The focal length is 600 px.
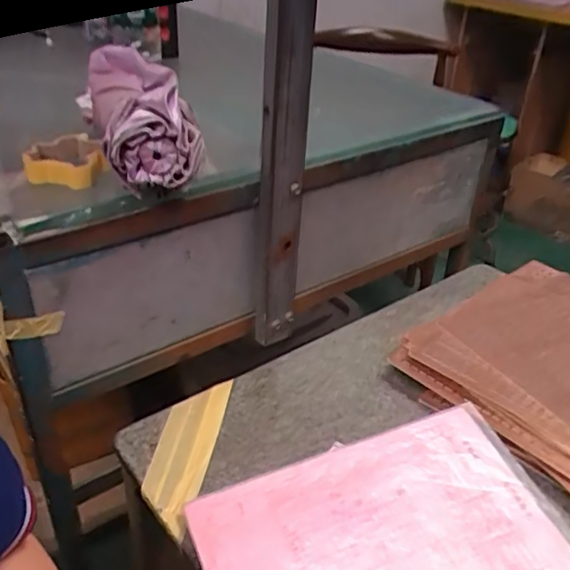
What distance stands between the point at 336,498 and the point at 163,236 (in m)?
0.281

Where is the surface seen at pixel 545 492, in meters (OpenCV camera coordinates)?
(0.248, 0.198, 0.573)

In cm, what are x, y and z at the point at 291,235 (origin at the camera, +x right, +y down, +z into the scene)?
(0.7, -5.0, 61.4)

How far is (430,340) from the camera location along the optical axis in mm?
685

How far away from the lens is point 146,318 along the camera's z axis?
0.578 m

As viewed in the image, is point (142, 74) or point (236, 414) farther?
point (236, 414)

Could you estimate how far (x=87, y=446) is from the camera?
104.9 cm

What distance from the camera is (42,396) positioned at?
0.540 metres

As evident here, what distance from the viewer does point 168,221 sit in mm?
536

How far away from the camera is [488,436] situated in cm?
59.8

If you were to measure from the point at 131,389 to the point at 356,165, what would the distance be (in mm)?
596

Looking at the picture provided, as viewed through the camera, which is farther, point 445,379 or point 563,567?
point 445,379

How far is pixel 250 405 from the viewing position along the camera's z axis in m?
0.650

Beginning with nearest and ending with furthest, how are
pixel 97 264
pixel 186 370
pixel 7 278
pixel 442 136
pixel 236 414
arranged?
1. pixel 7 278
2. pixel 97 264
3. pixel 236 414
4. pixel 442 136
5. pixel 186 370

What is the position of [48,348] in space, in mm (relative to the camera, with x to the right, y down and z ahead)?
(-204, 54, 520)

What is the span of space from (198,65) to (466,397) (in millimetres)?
793

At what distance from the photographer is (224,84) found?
3.518 ft

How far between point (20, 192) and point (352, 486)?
2.103ft

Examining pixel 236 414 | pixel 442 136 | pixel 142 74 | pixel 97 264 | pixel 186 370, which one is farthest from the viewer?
pixel 186 370

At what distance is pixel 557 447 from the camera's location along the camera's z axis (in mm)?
580

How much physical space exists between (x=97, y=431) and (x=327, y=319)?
0.452 m

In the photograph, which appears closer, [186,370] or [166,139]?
[166,139]

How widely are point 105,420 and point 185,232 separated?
2.022 feet
